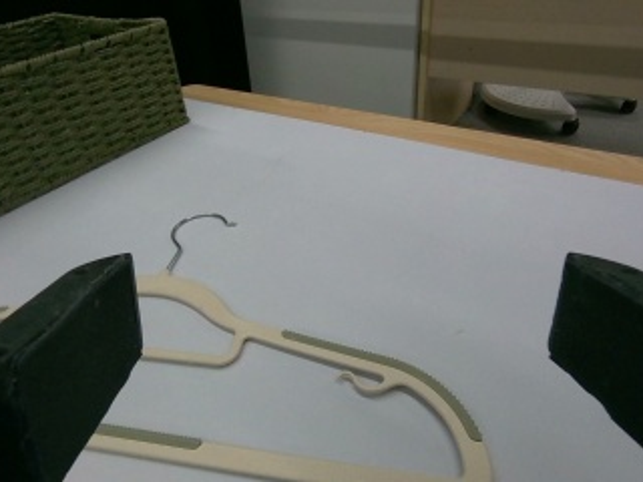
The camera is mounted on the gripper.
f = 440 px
Prompt: How far off is the point at (137, 260) from whoever took this picture? (Unit: cm) Format: JSON
Response: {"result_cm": 33.7}

Prompt: Looking at this photo, is the point at (252, 358) farther from the camera than the point at (481, 113)? Format: JSON
Response: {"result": false}

Prompt: How far is the point at (159, 69) from where the picture was taken? (Unit: cm) Format: JSON
Response: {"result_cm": 49.3}

Prompt: dist the point at (137, 260) to the point at (587, 223)? (Unit: cm) Format: JSON
Response: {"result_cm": 34.2}

Prompt: what is distance of the point at (195, 21) to the camera
(Unit: cm) Format: JSON
Response: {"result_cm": 132.2}

Prompt: Distance of the point at (531, 412) relative to the point at (481, 113)? (Unit: cm) Format: JSON
Response: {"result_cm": 190.6}

